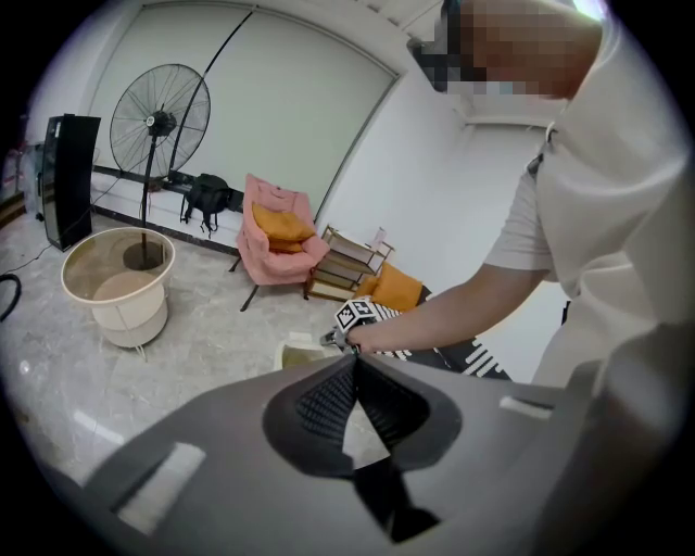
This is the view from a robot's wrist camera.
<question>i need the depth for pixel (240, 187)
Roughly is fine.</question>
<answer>Roughly 138 centimeters.</answer>
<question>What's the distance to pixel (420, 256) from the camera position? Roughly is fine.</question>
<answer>The depth is 176 centimeters.</answer>
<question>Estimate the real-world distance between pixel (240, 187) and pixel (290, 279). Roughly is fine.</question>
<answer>Roughly 115 centimeters.</answer>
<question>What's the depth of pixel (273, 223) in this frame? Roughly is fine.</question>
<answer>It's 106 centimeters away.</answer>
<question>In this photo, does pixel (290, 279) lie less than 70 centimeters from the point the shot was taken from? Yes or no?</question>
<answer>No.</answer>
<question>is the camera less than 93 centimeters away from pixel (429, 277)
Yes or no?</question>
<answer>No.</answer>
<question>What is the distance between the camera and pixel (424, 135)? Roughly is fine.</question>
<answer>It's about 140 centimeters away.</answer>
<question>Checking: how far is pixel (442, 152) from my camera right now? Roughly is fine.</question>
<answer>I'd say 155 centimeters.</answer>
